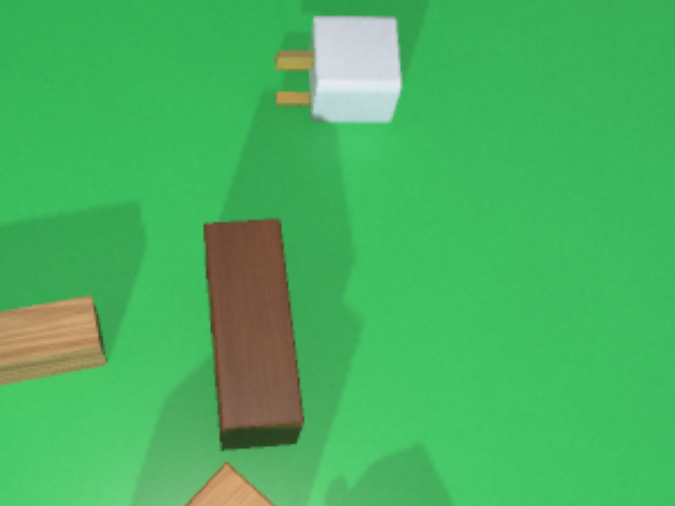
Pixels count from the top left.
the spot at (477, 269) distance from lens	43 cm.
true distance the spot at (207, 351) to the spot at (477, 269)	14 cm.
the spot at (193, 211) camera depth	42 cm.
camera depth of the spot at (367, 182)	44 cm.
depth to the spot at (660, 326)	43 cm.
depth reading for the spot at (655, 420)	41 cm.
depth at the spot at (319, 397)	39 cm.
viewer distance to the spot at (207, 351)	39 cm.
